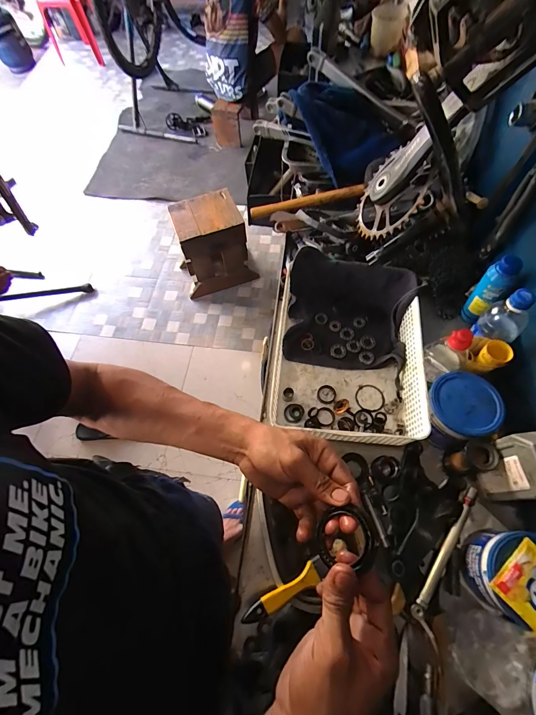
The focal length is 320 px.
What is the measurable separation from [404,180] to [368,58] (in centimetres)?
104.8

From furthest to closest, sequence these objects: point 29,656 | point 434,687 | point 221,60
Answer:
point 221,60 > point 434,687 > point 29,656

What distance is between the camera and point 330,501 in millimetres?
304

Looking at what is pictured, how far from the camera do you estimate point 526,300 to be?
18.91 inches

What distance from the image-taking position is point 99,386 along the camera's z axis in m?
0.383

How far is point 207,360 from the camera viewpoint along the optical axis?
157.9 cm

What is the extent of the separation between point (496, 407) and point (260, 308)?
1.330 metres

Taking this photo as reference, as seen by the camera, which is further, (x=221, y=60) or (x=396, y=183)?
(x=221, y=60)

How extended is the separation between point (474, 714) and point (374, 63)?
1.615 meters

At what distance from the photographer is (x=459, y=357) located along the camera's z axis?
0.516m

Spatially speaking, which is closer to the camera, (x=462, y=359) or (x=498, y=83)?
(x=498, y=83)

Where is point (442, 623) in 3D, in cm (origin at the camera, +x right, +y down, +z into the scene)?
(23.9, 36.6, 44.6)

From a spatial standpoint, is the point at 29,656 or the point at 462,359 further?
the point at 462,359

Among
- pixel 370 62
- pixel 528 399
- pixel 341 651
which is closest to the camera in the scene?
pixel 341 651

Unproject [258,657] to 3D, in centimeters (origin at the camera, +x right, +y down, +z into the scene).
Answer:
(-1.3, 39.5, 42.7)

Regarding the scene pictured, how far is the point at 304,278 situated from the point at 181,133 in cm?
233.2

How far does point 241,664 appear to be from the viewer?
0.422 meters

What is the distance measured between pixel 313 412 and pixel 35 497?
42.2 cm

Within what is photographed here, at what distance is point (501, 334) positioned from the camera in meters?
0.533

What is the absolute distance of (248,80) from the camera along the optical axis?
2002mm

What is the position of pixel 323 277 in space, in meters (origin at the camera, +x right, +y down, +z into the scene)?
(0.111, -0.161, 0.649)

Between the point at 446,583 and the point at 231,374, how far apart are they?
1183 millimetres

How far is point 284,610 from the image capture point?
44.4 cm
